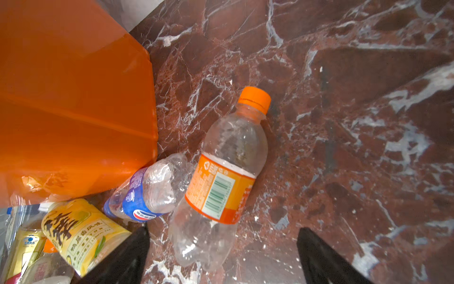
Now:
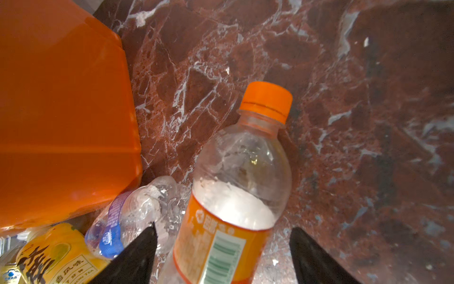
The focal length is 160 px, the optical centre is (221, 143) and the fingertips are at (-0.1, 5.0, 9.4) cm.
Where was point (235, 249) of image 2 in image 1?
[228, 185]
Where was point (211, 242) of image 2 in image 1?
[212, 180]
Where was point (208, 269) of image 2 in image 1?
[209, 197]
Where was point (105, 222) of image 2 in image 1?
[127, 188]
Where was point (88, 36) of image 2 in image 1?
[125, 47]
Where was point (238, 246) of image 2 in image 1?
[230, 183]
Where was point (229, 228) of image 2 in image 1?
[225, 170]
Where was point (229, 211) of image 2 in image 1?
[225, 163]
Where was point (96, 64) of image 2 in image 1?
[128, 68]
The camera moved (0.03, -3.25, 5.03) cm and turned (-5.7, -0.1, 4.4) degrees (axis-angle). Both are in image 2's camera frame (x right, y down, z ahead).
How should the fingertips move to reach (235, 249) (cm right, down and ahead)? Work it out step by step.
Same point in image 1: (228, 185)
Lens distortion: small
Without the rotation = (228, 185) rotated by (5.7, 0.1, -4.4) degrees = (231, 168)
Shift in y = 168 - 249 = -81 px
Pixels from centre = 168 - 143 = 25 px
Depth = (focal length · move down - pixels from centre · move ahead) / shift = (160 · (-3.25) - 25 · 5.03) / (-81) = (-520 - 125.75) / (-81) = -645.75 / (-81) = 8.0 cm
Right of the camera ≈ 0.7 cm
Down from the camera ≈ 5.0 cm
From the fingertips = (right, down, depth) - fingertips = (0.7, 5.0, 8.0) - (-0.1, 5.0, 9.4) = (0.8, 0.0, -1.4) cm
Would the fingertips close on that exact spot? yes
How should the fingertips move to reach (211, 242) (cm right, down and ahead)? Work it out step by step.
Same point in image 1: (212, 180)
Lens distortion: small
Without the rotation = (212, 180) rotated by (5.7, 0.1, -4.4) degrees = (215, 164)
Shift in y = 164 - 242 = -78 px
Pixels from centre = 164 - 143 = 21 px
Depth = (focal length · move down - pixels from centre · move ahead) / shift = (160 · (-3.25) - 21 · 5.03) / (-78) = (-520 - 105.63) / (-78) = -625.63 / (-78) = 8.0 cm
Right of the camera ≈ -0.5 cm
Down from the camera ≈ 4.7 cm
From the fingertips = (right, down, depth) - fingertips = (-0.5, 4.7, 8.0) - (-0.1, 5.0, 9.4) = (-0.4, -0.3, -1.4) cm
Would the fingertips close on that exact spot? yes
